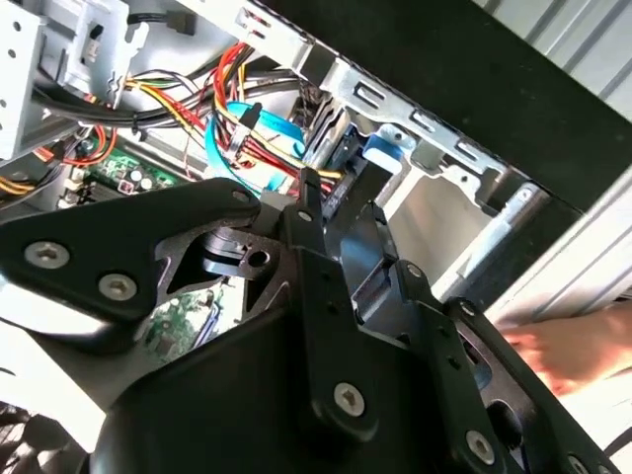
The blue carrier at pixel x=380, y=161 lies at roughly sixteen centimetres from the camera.
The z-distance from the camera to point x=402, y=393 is eight centimetres.
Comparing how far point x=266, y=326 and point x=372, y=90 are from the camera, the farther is point x=372, y=90.
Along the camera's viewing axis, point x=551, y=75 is thirteen centimetres out.
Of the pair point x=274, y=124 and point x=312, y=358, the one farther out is point x=274, y=124.
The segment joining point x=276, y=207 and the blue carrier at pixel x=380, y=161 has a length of six centimetres.
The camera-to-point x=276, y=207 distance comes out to twelve centimetres.
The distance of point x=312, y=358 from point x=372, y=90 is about eleven centimetres.
